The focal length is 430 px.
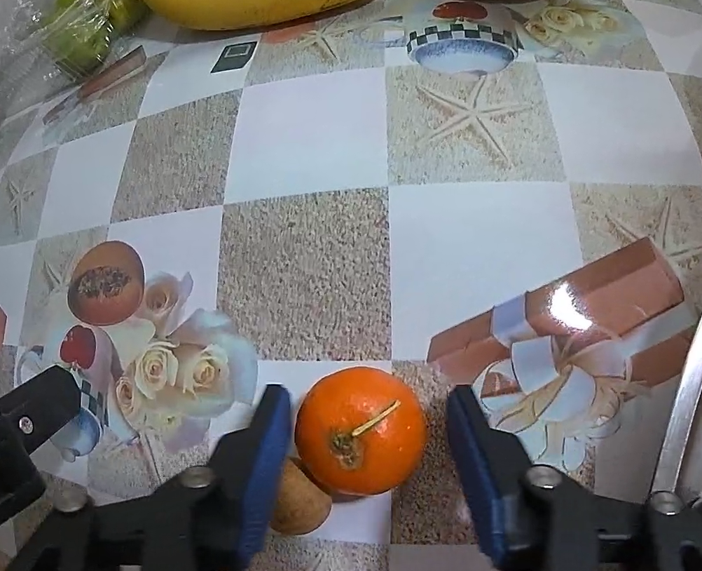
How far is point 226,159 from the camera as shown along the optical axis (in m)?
0.175

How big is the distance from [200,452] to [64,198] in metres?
0.162

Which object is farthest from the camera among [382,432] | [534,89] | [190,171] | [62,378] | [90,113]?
[90,113]

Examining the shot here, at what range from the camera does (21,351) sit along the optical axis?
181mm

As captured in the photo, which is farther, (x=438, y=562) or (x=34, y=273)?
(x=34, y=273)

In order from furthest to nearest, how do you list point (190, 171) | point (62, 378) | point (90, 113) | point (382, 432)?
point (90, 113)
point (190, 171)
point (62, 378)
point (382, 432)

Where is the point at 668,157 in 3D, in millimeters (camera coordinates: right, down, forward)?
(127, -52, 133)

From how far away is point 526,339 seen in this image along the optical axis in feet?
0.423

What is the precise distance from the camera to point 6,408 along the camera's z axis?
0.308 ft

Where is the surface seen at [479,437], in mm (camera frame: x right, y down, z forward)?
(30, 35, 93)

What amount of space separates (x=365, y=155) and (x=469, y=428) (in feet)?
0.352

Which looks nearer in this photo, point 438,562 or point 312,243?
point 438,562

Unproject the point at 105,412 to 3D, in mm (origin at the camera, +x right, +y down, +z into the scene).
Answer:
(-106, 54, 158)

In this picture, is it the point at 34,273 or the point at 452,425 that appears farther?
the point at 34,273

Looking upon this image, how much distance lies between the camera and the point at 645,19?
15.4cm

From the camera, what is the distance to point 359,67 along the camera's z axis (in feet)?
0.571

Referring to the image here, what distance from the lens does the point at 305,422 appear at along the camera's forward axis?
11.1 cm

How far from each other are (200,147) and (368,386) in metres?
0.135

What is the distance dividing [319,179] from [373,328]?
6.1 cm

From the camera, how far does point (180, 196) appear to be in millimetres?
176

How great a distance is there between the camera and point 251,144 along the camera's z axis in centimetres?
17.3

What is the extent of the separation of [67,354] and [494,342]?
0.186m
